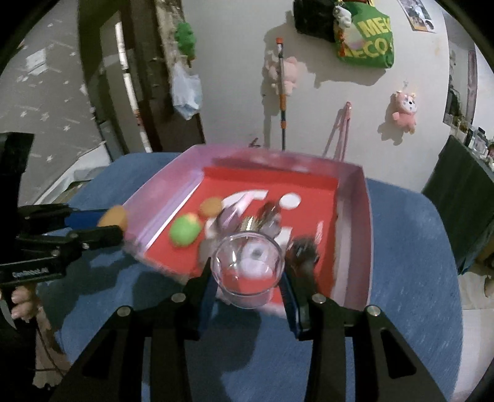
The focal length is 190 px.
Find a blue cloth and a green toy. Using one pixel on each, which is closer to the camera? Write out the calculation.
Blue cloth: pixel (247, 356), depth ≈ 15.3 cm
Green toy: pixel (186, 228), depth ≈ 24.4 cm
Depths: 15.3 < 24.4
Answer: blue cloth
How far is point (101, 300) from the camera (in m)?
0.198
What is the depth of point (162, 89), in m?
0.651
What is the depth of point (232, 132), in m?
1.339
